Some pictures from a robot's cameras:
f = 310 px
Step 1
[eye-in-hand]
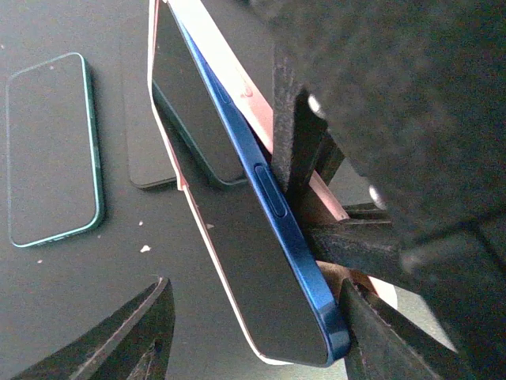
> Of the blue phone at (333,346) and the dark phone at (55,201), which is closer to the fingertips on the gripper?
The blue phone
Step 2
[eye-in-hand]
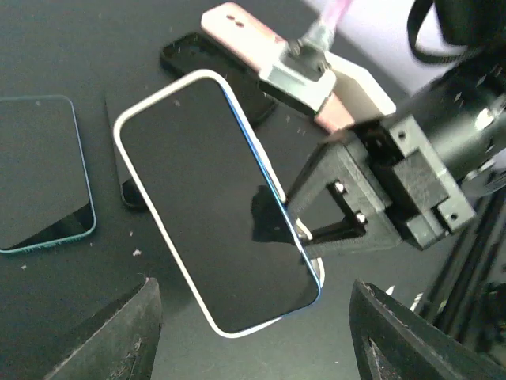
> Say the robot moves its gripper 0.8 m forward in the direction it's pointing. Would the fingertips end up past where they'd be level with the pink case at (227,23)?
Yes
